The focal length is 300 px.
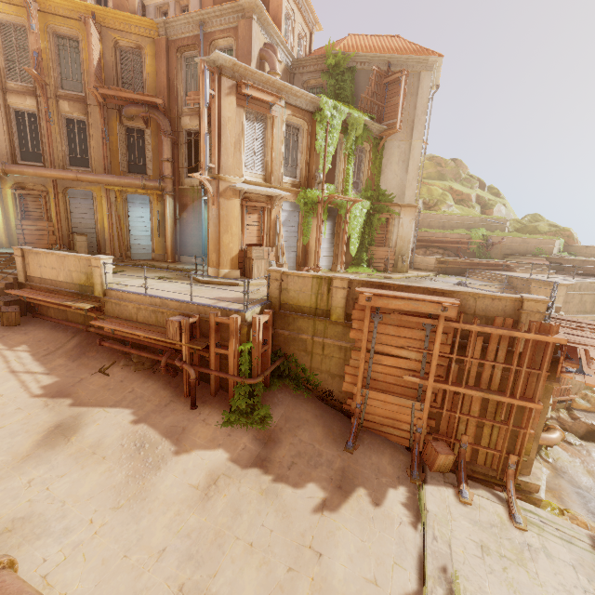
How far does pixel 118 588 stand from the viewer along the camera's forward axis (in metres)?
5.12

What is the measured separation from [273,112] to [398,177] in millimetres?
9424

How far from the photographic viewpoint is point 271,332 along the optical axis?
9.81m

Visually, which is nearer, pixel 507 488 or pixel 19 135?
pixel 507 488

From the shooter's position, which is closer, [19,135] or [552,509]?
[552,509]

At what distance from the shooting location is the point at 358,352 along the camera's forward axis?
964 centimetres

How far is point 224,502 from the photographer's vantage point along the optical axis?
22.2 feet

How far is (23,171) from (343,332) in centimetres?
1800

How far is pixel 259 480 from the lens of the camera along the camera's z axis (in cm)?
740

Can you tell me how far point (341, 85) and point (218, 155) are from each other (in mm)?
10576

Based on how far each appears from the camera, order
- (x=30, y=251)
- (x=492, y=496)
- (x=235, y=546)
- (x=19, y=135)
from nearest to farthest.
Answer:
(x=235, y=546)
(x=492, y=496)
(x=30, y=251)
(x=19, y=135)

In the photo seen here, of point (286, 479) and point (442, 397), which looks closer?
point (286, 479)

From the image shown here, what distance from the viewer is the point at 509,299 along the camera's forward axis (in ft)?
26.4

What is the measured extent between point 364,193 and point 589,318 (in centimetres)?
1595

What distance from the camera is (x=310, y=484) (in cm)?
750

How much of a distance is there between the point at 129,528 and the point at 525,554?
8725mm

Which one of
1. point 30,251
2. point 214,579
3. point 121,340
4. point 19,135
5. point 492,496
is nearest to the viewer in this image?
point 214,579

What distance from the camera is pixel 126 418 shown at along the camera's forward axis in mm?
8523

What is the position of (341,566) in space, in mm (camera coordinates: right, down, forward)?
(862, 5255, 5809)

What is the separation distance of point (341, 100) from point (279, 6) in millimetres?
5904

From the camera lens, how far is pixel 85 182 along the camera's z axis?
667 inches

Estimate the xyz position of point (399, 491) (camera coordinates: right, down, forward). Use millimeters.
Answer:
(2659, 5062, 7770)

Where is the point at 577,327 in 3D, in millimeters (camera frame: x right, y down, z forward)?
(8730, 941, 9266)
